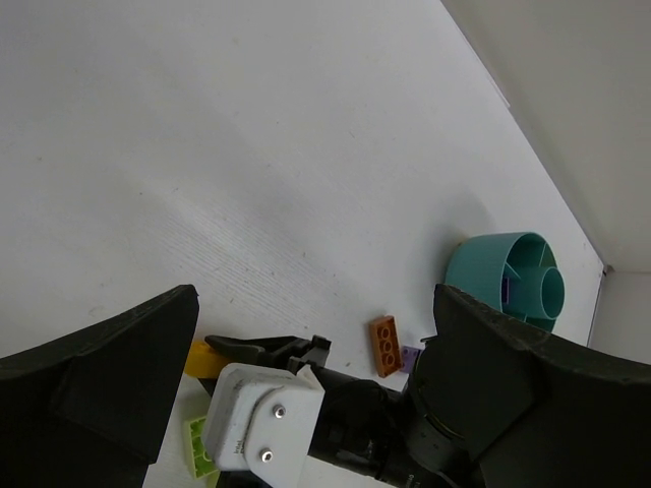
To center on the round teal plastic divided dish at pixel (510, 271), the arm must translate right.
